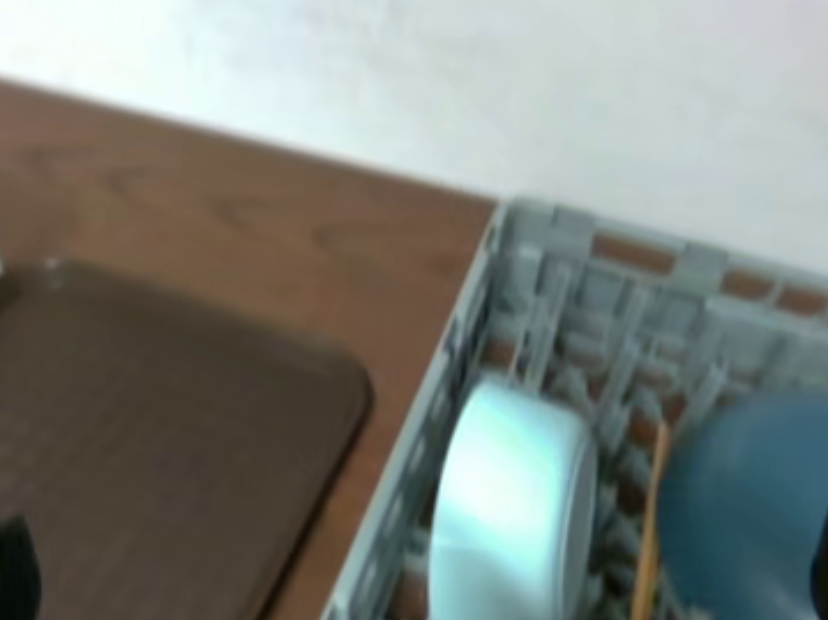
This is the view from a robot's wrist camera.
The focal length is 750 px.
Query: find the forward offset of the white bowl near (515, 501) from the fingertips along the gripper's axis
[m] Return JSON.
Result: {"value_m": 0.159}
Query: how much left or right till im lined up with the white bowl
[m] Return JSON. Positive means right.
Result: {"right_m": 0.031}
